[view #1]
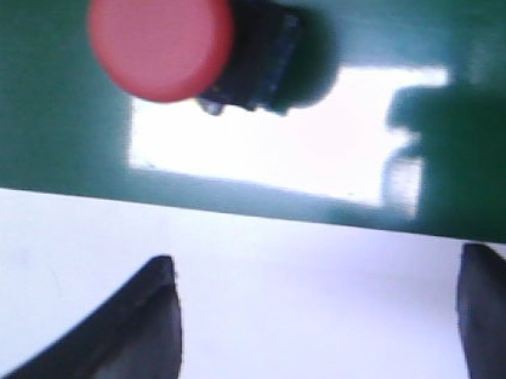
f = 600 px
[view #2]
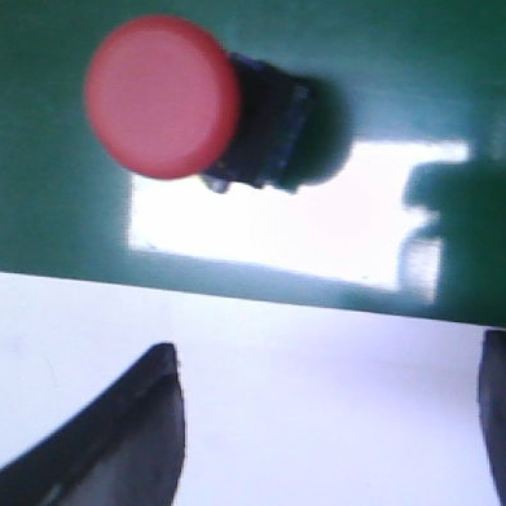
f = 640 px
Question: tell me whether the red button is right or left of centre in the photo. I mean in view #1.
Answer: Left

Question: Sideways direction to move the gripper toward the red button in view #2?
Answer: Left

